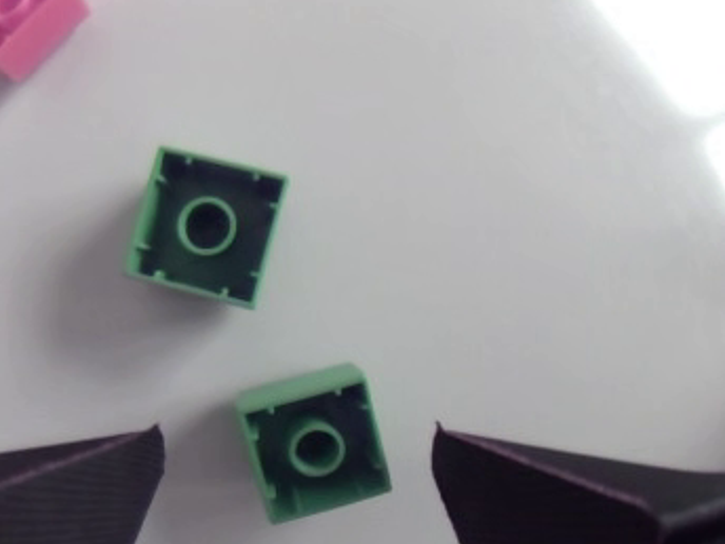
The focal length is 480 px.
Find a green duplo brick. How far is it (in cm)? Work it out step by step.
Location: (308, 424)
Edges: (252, 459), (376, 426)
Apparent span = sqrt((376 - 252)**2 + (459 - 426)**2) = 128 px
True span ~ 3.2 cm
Depth = focal length * true span / apparent span = 480 * 3.2 / 128 = 12.0 cm
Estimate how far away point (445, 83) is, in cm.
12.9
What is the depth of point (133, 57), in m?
0.121
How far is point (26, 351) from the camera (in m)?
0.124
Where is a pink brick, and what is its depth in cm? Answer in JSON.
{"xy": [17, 13], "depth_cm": 9.8}
